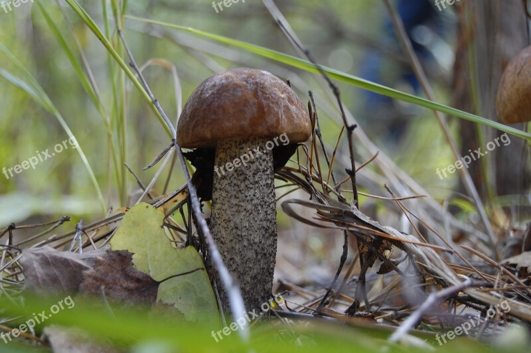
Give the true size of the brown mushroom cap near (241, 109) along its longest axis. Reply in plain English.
Probably 6.2 centimetres.

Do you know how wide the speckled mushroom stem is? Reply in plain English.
It's about 3.5 centimetres across.

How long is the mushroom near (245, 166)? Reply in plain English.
12.8 centimetres or so.

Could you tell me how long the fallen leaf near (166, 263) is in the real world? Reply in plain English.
Looks like 6.7 centimetres.

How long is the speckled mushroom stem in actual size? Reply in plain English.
Best guess, 9.3 centimetres.

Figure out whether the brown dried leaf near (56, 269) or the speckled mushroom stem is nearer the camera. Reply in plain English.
The brown dried leaf is the nearer one.

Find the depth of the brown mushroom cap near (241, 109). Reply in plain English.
Roughly 28.1 centimetres from the viewpoint.

